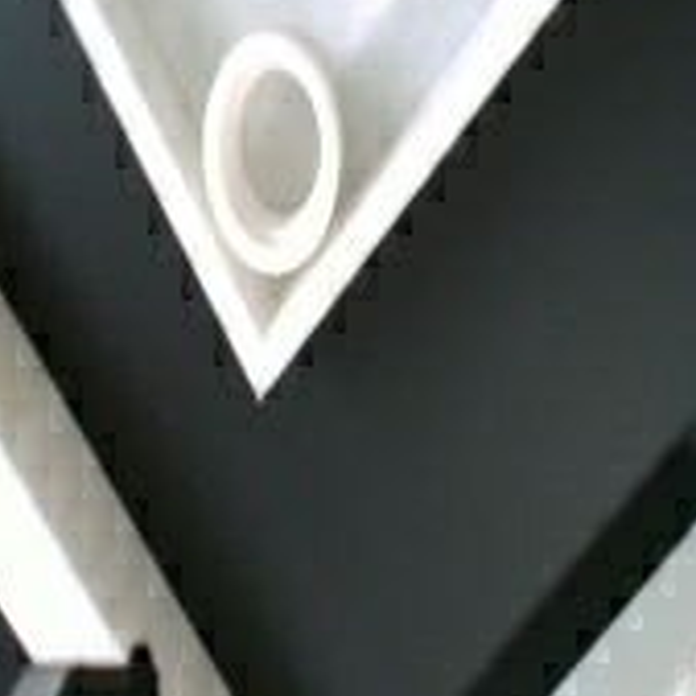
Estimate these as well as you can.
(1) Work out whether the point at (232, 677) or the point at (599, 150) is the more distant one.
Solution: point at (232, 677)
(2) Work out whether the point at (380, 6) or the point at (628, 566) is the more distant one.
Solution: point at (628, 566)
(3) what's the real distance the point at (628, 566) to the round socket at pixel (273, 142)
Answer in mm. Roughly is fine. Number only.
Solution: 132
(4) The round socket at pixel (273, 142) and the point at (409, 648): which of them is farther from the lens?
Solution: point at (409, 648)
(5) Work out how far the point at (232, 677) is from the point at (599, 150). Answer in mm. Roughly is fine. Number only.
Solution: 145
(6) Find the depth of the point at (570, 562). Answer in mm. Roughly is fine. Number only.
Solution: 203
